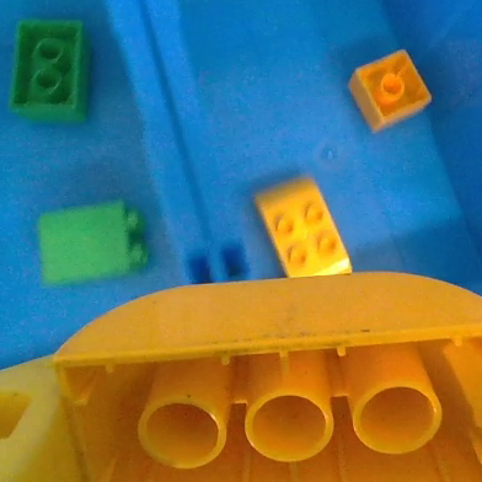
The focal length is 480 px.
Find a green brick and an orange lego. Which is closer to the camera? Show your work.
Green brick: at (94, 241), depth: about 21.7 cm
Orange lego: at (389, 89), depth: about 26.7 cm
Depths: 21.7 < 26.7
Closer: green brick
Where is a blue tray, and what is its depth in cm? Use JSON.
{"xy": [233, 14], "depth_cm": 28.1}
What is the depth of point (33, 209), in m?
0.25
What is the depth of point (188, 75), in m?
0.16
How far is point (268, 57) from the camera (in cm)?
27.9
